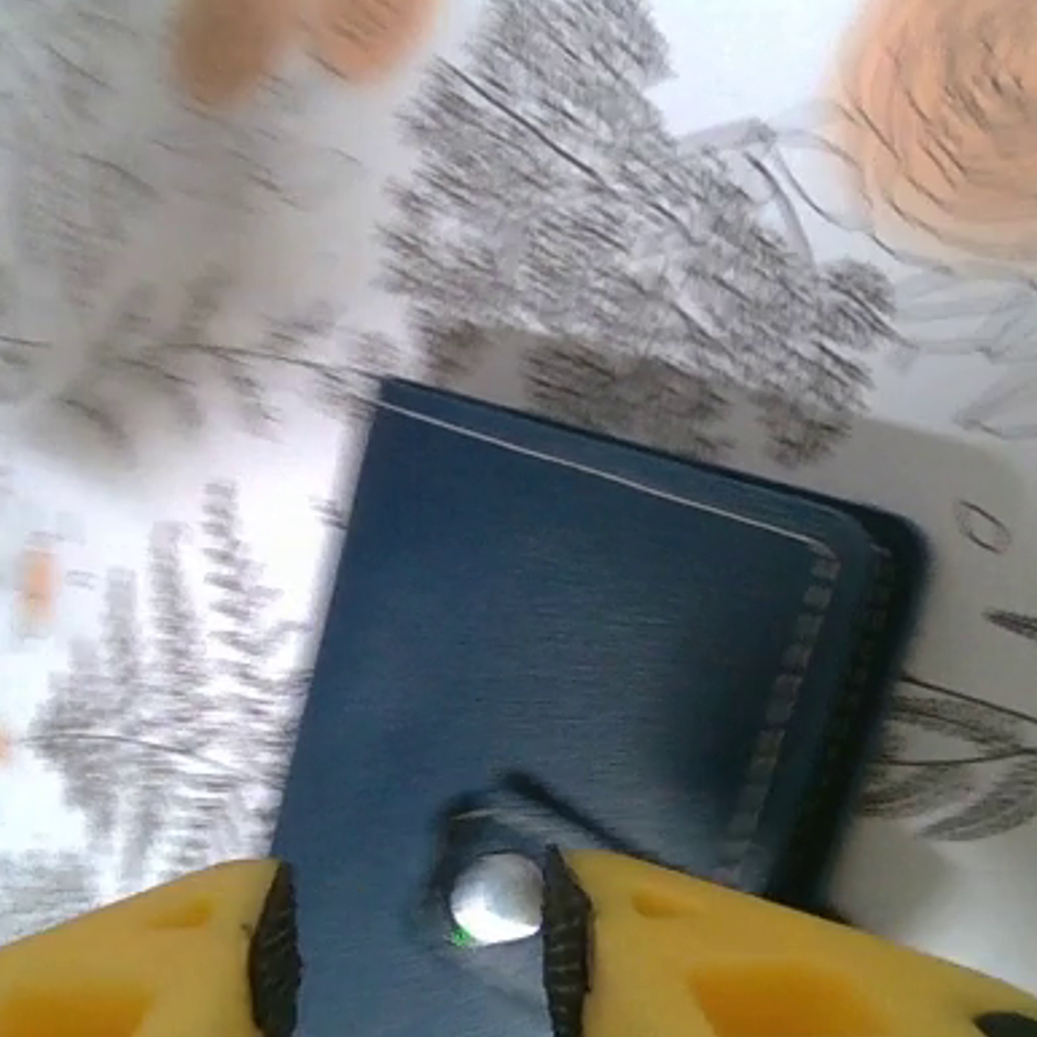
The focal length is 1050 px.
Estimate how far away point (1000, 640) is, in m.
0.10
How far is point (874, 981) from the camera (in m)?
0.07
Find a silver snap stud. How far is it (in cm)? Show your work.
Location: (492, 893)
Opposite edges: (490, 854), (503, 945)
Apparent size = √((503 − 490)² + (945 − 854)²) = 92 px
True size ≈ 1.0 cm
Depth = focal length × true size ÷ apparent size = 1050 × 1.0 ÷ 92 = 11.4 cm
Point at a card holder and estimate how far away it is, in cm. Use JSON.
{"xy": [592, 640], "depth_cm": 11.7}
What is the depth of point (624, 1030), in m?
0.07
